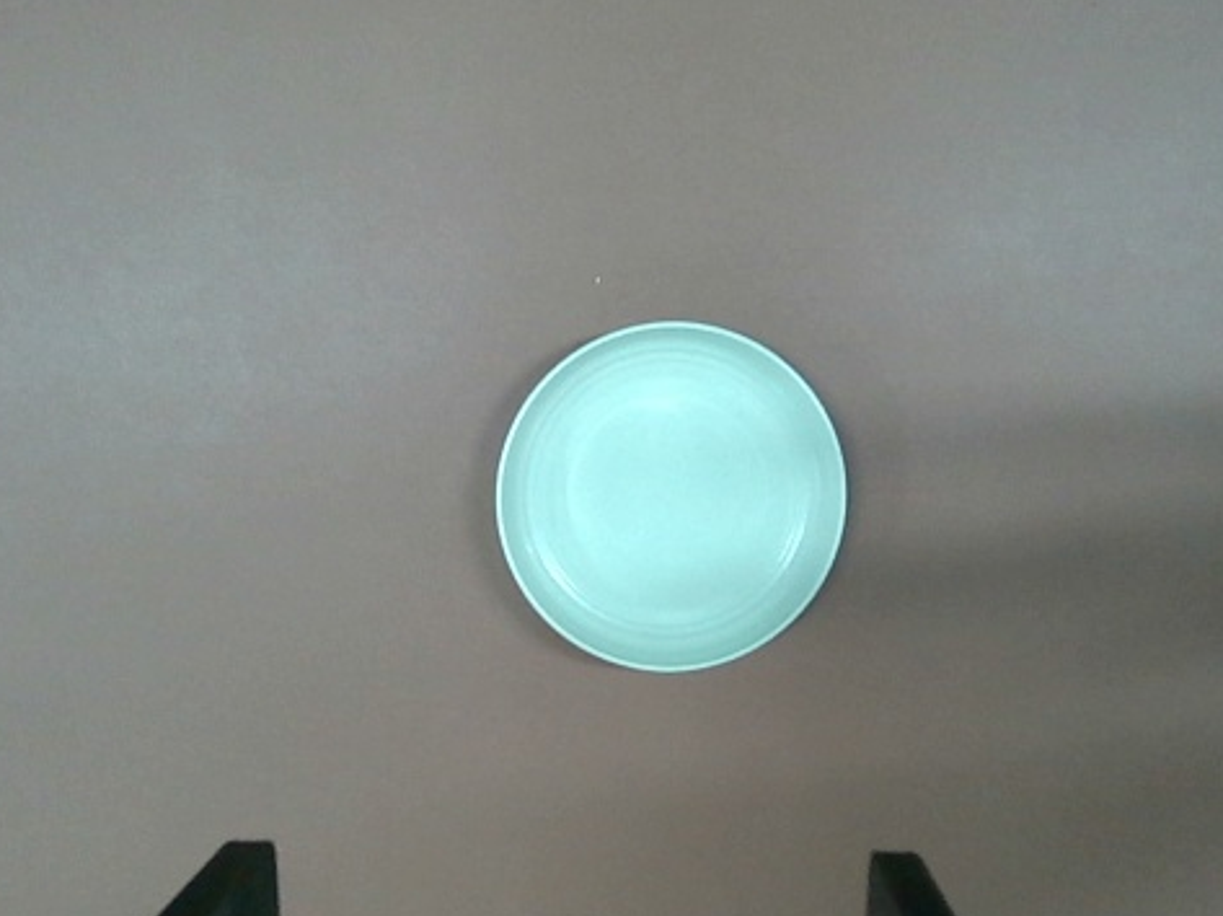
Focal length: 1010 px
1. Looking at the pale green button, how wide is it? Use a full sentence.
The pale green button is approximately 0.180 metres in width.
